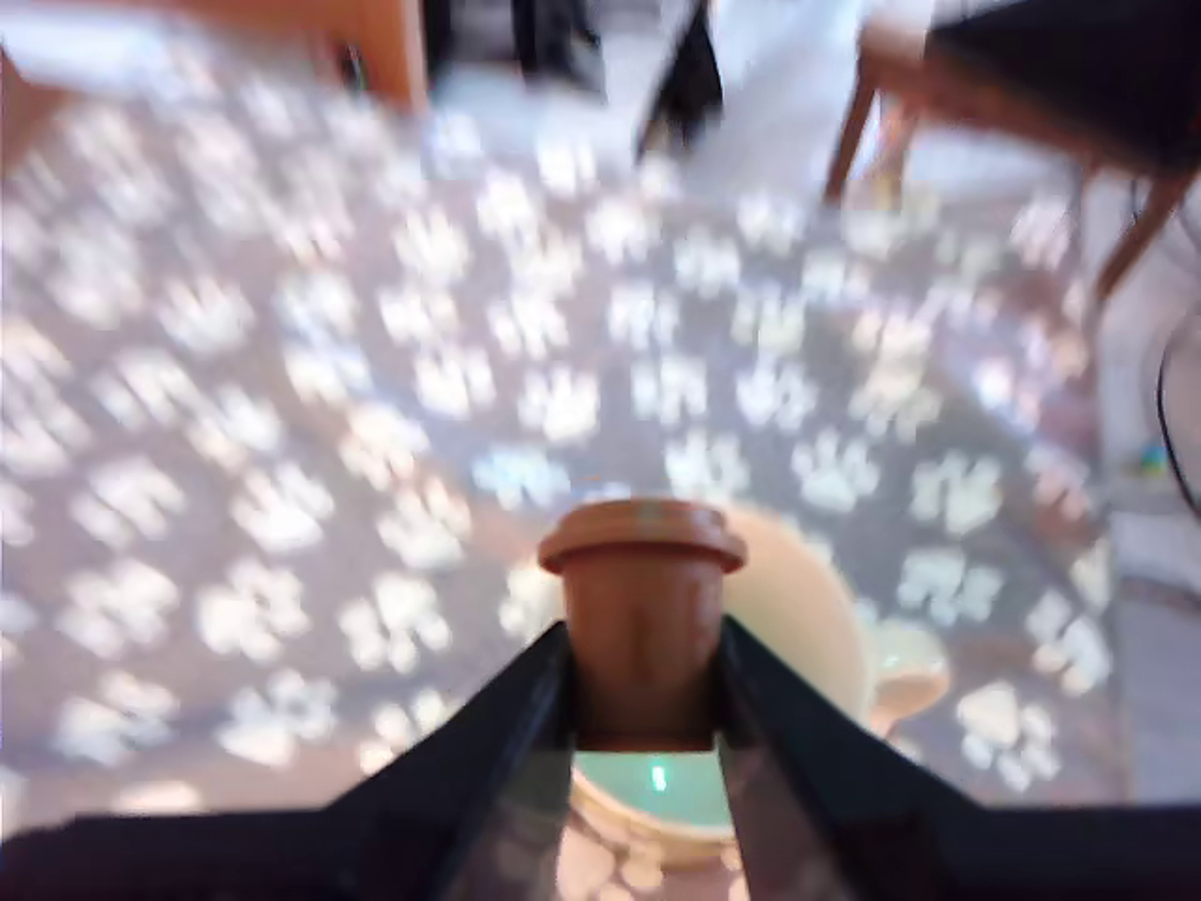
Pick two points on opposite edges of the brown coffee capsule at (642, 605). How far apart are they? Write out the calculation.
Physical size: about 3.3 cm
Endpoints: (642, 500), (642, 751)
Apparent size = 751 - 500 = 251 px
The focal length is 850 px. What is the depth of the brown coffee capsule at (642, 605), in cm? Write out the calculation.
Depth = focal length * physical size / apparent size = 850 * 3.3 / 251 = 11.2 cm
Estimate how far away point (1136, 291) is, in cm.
150.6
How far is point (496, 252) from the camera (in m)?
0.39
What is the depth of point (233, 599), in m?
0.29
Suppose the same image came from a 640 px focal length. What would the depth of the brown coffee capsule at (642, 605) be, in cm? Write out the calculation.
Depth = focal length * physical size / apparent size = 640 * 3.3 / 251 = 8.4 cm
